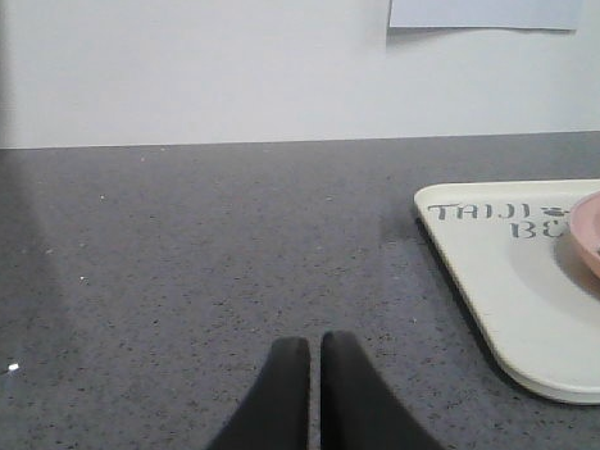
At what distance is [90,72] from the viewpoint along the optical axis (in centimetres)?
66.9

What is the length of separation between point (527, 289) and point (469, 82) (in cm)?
37.5

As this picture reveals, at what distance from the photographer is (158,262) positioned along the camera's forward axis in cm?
42.7

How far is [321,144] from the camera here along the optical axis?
69.0 centimetres

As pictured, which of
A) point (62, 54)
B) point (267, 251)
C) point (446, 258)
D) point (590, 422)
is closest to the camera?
point (590, 422)

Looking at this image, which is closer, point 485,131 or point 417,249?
point 417,249

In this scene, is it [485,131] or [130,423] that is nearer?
[130,423]

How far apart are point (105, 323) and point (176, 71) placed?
0.388 metres

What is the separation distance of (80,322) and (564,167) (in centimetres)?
46.9

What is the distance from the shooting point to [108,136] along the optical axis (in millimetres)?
699

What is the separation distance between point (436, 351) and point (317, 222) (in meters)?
0.186

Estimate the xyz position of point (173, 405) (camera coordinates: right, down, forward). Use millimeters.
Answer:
(-57, 82, 290)

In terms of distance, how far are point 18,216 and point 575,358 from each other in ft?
1.365

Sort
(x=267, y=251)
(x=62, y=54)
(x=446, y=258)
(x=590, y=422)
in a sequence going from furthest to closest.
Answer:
1. (x=62, y=54)
2. (x=267, y=251)
3. (x=446, y=258)
4. (x=590, y=422)

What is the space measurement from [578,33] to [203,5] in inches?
15.93

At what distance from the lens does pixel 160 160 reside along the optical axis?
0.640 m

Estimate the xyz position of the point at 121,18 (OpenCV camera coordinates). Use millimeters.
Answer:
(-183, -212, 649)

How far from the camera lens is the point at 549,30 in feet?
2.228

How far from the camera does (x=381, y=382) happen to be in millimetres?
96

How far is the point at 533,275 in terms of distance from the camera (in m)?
0.398

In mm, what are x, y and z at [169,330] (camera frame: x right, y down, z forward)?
(-71, 58, 349)

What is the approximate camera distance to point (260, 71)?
679mm

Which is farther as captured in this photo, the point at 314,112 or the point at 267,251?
the point at 314,112
